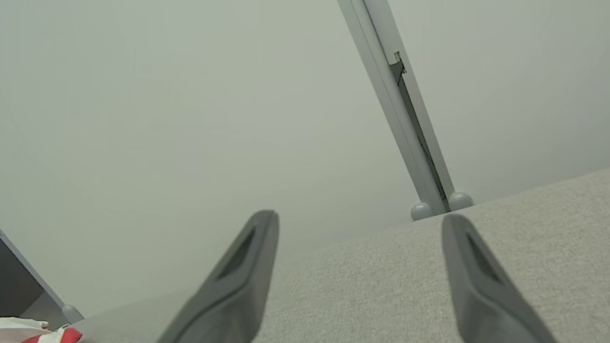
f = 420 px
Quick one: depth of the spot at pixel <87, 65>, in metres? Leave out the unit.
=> 0.804
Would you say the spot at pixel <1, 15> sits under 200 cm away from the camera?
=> yep
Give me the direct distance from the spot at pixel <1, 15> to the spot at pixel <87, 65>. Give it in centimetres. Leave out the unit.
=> 17.7
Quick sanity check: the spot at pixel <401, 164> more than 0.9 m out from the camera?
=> nope
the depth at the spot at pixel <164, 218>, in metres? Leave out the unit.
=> 0.907
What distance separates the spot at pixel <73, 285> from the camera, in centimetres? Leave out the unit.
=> 109.7
